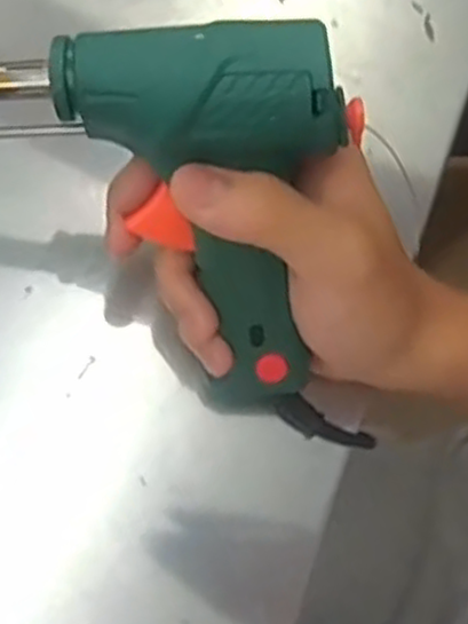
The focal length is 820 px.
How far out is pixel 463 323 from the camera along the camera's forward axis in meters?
0.312

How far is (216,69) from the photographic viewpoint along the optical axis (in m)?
0.240

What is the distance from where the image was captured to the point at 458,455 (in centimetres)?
52.4

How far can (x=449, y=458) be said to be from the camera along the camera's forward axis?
1.706 ft

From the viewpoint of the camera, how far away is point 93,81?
9.50 inches

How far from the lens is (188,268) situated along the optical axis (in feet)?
0.985

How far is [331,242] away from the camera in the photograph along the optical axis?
0.865 feet

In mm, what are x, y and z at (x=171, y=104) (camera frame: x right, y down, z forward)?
(-19, -63, 243)

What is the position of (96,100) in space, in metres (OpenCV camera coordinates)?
(-0.042, -0.066, 0.245)

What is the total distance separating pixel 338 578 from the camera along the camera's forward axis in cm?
46.9

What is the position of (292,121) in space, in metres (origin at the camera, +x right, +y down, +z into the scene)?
(0.018, -0.059, 0.245)

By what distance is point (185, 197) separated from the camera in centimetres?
25.7
